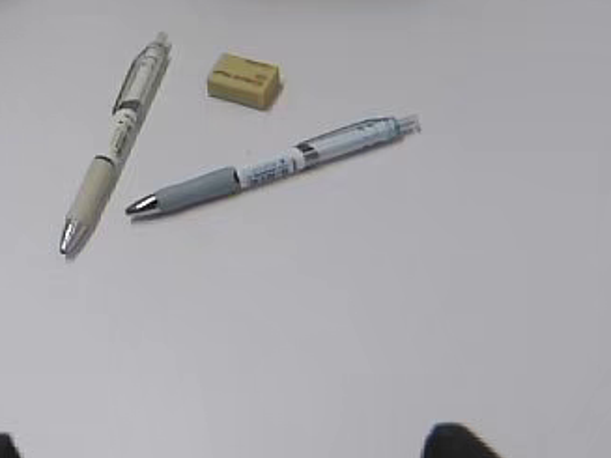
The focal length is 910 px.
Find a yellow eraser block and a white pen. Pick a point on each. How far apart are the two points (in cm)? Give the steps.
Yellow eraser block: pixel (241, 81), depth ~ 44.9 cm
White pen: pixel (146, 71), depth ~ 46.4 cm
Offset in the image plane ~ 4.9 cm
Depth offset = 46.4 - 44.9 = 1.5 cm
Straight-line distance = sqrt(offset in the image plane**2 + depth offset**2) = sqrt(4.9**2 + 1.5**2) = 5.1 cm
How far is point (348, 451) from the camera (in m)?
0.349
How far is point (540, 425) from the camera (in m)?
0.348
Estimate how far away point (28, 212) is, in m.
0.430
